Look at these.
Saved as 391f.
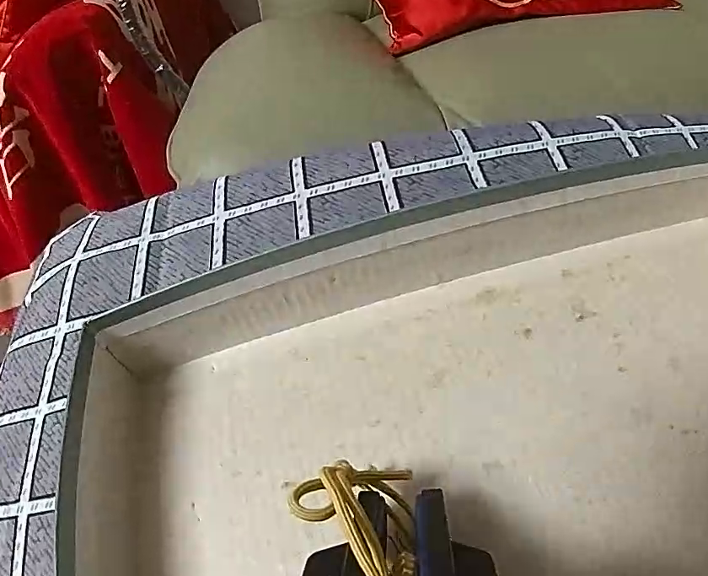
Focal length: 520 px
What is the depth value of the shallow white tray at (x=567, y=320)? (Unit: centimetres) 15.7
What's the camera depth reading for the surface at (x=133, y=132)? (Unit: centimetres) 59.1
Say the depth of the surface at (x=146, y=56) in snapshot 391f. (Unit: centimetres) 58.2
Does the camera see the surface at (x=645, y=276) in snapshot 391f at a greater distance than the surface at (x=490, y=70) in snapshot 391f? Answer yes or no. no
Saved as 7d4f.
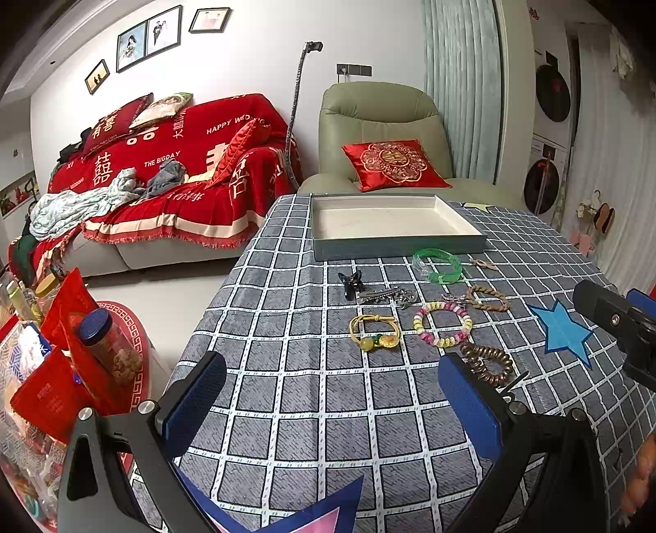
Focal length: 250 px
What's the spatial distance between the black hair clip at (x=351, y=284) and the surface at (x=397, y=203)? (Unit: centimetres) 31.3
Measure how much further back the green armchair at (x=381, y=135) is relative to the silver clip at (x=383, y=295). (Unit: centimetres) 90.7
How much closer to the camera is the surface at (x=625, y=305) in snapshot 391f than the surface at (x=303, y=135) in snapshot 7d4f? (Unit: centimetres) 143.8
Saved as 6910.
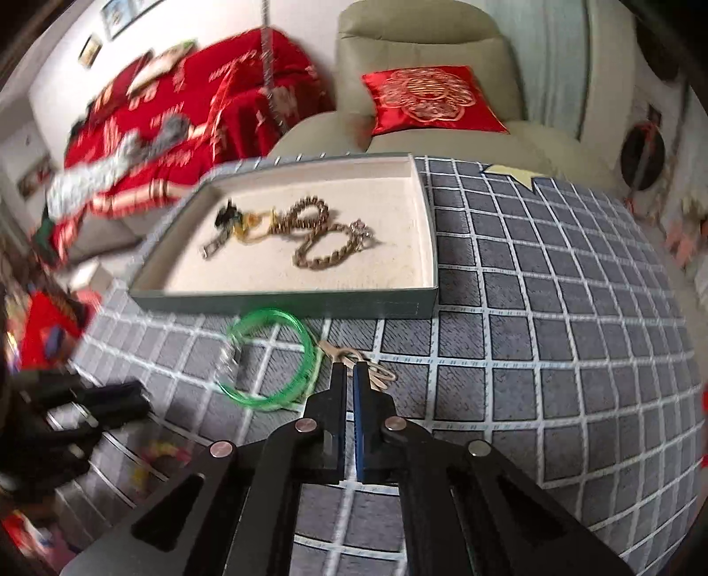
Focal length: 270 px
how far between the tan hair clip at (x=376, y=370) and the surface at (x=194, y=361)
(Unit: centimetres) 14.8
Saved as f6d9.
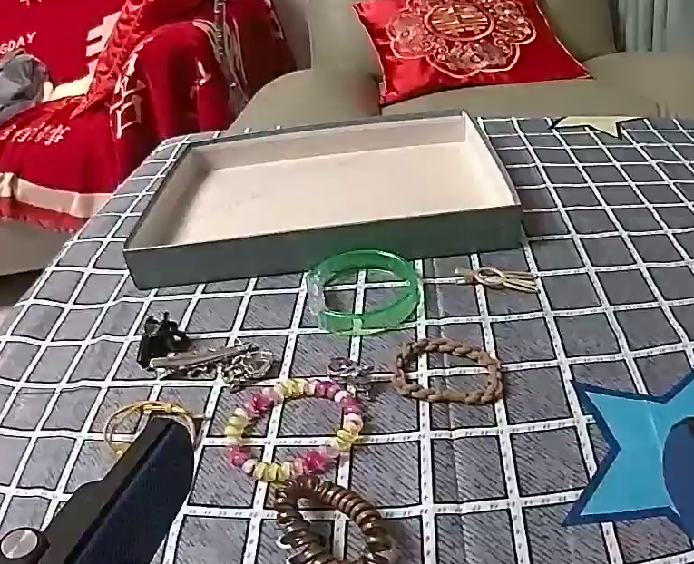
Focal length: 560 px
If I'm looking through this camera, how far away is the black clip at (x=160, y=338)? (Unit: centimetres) 34.1
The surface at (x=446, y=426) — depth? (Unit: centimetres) 27.0
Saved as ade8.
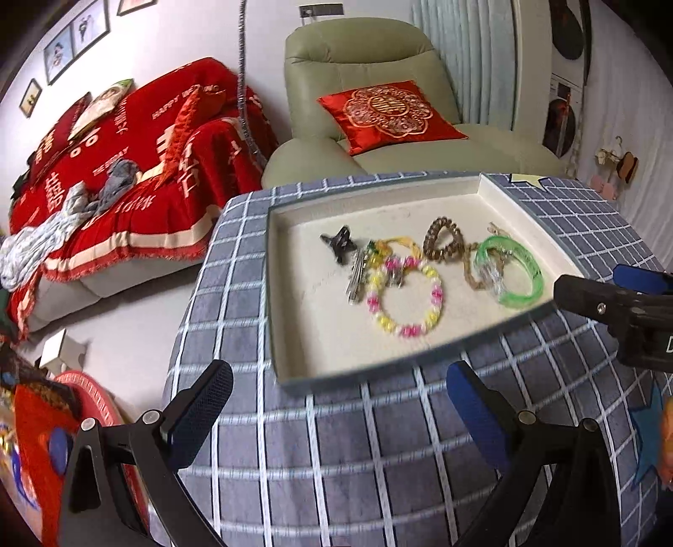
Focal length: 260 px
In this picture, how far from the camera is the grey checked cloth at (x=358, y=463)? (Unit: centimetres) 13.7
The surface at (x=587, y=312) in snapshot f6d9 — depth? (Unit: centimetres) 32.2
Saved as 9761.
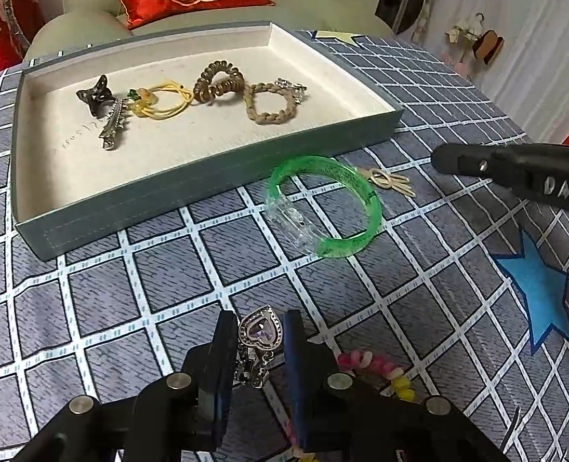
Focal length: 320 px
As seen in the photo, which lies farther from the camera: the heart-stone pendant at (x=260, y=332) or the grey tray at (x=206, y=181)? grey tray
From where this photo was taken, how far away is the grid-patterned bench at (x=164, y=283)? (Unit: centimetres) 15.4
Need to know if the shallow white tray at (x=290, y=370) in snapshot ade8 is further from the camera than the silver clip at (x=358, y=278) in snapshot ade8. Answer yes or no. no
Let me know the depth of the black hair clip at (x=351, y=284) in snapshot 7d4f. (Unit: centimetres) 30.5
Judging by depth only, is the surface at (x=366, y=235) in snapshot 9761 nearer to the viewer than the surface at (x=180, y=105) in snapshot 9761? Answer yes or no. yes
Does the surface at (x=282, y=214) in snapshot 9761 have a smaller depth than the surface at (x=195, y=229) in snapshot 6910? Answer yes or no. yes
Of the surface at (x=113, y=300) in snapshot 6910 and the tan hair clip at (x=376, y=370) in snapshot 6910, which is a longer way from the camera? surface at (x=113, y=300) in snapshot 6910
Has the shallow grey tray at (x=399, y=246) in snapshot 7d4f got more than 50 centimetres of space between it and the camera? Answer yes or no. no
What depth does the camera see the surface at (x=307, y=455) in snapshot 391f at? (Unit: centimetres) 14.5
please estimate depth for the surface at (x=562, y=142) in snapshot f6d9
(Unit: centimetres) 53.7
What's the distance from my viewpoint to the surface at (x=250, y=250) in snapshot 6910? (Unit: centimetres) 26.1
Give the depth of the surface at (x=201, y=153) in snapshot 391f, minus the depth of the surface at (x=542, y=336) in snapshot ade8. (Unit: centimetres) 26.9
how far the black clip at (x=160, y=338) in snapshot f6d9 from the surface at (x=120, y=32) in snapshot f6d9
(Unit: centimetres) 105.5
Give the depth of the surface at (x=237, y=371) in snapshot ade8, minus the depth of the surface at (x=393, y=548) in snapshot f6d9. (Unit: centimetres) -3.0
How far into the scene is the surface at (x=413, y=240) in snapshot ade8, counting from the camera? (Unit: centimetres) 26.1
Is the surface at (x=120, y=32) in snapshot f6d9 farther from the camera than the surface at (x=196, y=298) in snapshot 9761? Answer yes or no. yes
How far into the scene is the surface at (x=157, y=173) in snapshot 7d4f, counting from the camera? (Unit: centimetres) 131.1
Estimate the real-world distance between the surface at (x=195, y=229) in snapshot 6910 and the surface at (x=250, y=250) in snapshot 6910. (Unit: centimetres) 12.1
